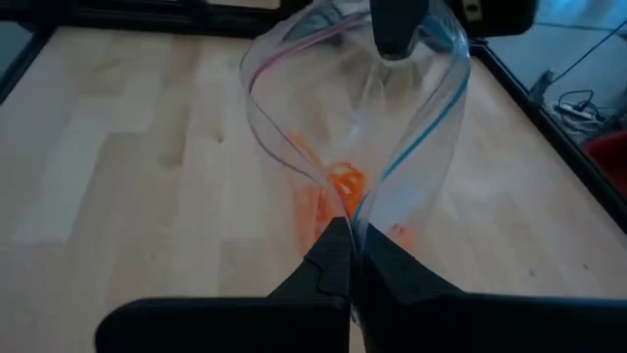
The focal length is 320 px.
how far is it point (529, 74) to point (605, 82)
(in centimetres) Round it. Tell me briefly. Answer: Straight-line distance, point (529, 74) to point (605, 82): 239 cm.
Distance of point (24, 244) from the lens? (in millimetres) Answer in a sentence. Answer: Point (24, 244) is at a depth of 265 mm.
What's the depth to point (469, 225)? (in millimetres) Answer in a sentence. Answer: From the viewpoint of this photo, point (469, 225) is 355 mm away.
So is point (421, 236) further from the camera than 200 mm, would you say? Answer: yes
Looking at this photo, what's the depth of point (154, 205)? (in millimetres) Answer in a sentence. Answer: Relative to the camera, point (154, 205) sits at a depth of 308 mm.
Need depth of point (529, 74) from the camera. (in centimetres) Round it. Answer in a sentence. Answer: Point (529, 74) has a depth from the camera of 57 cm.
